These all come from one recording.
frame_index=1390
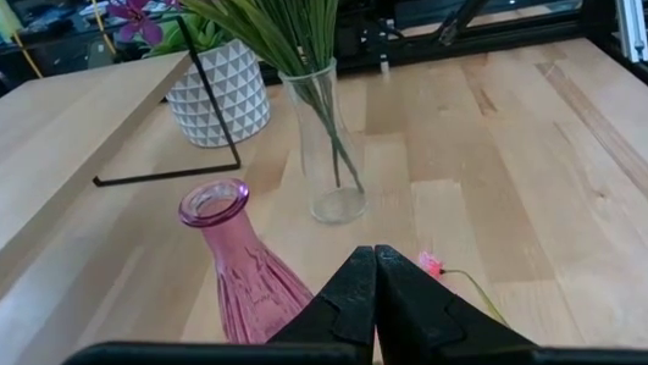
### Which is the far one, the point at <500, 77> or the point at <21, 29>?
The point at <21, 29>

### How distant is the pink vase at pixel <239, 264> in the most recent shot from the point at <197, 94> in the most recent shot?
About 343 mm

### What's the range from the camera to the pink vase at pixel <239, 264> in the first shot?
About 207 mm

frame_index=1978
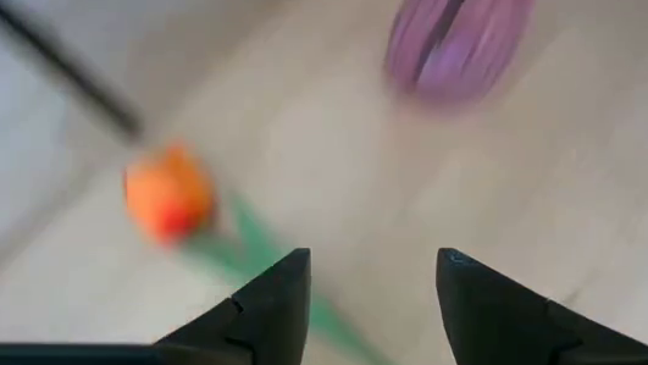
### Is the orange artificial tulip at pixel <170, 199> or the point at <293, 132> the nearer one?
The orange artificial tulip at pixel <170, 199>

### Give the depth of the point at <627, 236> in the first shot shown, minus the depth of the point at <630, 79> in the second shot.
41 mm

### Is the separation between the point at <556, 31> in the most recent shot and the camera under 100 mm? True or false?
False

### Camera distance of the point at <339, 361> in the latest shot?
About 209 mm

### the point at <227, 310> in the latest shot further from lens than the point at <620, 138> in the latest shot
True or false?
False

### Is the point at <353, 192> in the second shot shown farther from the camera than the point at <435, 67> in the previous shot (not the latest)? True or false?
False

